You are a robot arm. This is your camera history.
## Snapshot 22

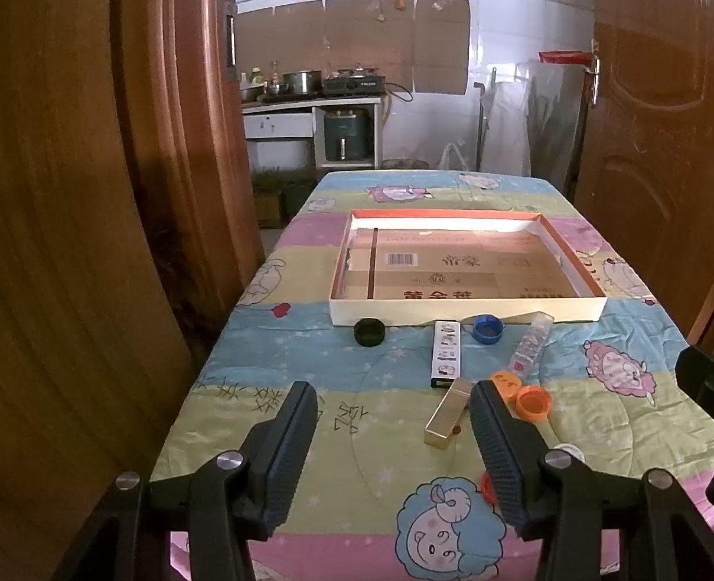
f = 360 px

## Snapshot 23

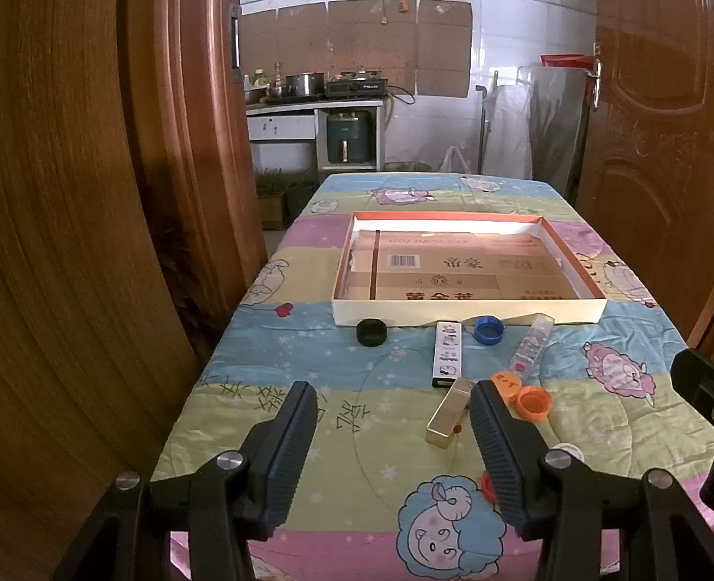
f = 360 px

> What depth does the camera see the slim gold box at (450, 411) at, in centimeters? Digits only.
25.8
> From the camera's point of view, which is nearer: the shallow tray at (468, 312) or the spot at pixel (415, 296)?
shallow tray at (468, 312)
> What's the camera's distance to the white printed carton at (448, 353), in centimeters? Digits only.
31.8
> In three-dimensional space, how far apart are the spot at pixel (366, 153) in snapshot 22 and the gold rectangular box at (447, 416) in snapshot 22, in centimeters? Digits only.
184.2
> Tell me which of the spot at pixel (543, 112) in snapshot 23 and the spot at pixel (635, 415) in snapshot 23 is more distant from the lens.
spot at pixel (543, 112) in snapshot 23
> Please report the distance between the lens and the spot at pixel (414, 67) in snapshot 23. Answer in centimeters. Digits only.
192.5
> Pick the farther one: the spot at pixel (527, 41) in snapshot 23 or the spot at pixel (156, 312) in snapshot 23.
spot at pixel (527, 41) in snapshot 23
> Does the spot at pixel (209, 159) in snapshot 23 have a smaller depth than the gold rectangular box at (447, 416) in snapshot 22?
no
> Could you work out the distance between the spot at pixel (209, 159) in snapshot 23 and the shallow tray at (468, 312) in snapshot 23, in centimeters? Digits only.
31.4
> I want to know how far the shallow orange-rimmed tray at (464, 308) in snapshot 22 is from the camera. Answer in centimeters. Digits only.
34.5
